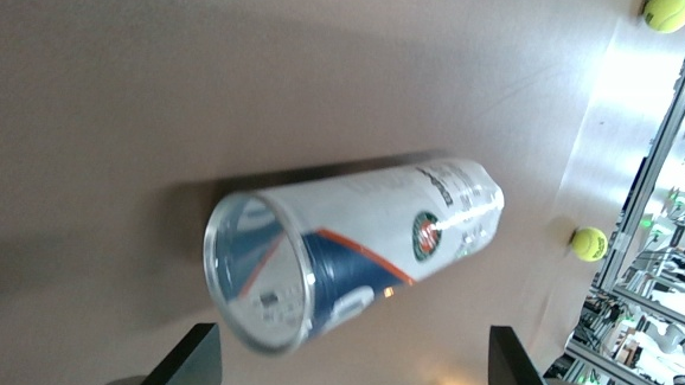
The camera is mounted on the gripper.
1. Tell me the horizontal and vertical moves to align the end effector with the can at (299,256).
(1) 2.6cm to the right / 2.6cm down
(2) 2.6cm to the right / 2.6cm up
(3) 2.6cm to the left / 2.6cm up
(4) 2.6cm to the left / 2.6cm down
3
2. Along the viewing direction, how far away is the can at (299,256)?
(1) 10.7cm
(2) 19.6cm
(3) 36.2cm
(4) 66.6cm
2
